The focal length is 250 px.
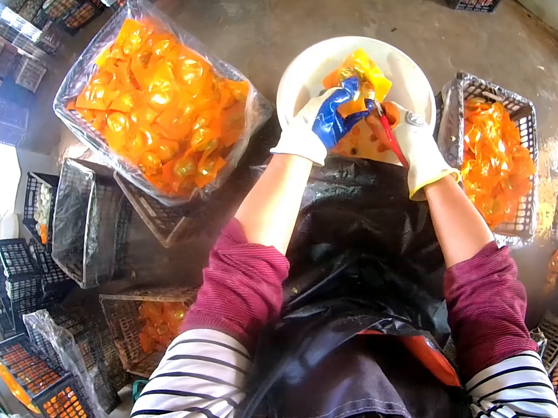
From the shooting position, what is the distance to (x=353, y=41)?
42.0 centimetres

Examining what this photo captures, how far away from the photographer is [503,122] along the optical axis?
0.484m

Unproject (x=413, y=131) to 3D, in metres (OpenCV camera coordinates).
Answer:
(0.191, -0.112, 0.309)

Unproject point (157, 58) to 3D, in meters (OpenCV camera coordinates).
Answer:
(-0.282, -0.322, 0.433)

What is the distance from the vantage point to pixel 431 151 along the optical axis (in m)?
0.299

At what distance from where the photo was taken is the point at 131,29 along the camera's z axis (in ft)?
1.233

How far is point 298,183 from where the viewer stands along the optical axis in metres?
0.331

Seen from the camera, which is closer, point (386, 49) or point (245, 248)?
point (245, 248)

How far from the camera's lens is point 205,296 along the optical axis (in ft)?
0.784

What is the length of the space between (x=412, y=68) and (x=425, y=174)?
276 millimetres

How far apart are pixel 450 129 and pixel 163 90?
27.76 inches

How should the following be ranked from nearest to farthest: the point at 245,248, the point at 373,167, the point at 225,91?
the point at 245,248 → the point at 373,167 → the point at 225,91

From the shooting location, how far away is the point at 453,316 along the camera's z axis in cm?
22.5

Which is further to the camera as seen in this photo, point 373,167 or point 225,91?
point 225,91

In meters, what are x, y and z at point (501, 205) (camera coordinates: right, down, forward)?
(0.632, 0.001, 0.506)

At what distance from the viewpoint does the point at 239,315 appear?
0.219m

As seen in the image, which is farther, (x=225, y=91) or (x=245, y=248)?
(x=225, y=91)

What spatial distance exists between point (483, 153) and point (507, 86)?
21.31 inches

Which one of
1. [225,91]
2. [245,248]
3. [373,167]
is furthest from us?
[225,91]

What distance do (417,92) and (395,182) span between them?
23.5 cm

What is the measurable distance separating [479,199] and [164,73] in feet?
2.828

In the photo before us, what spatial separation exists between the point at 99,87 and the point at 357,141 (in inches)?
29.18

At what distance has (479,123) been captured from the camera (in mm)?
480
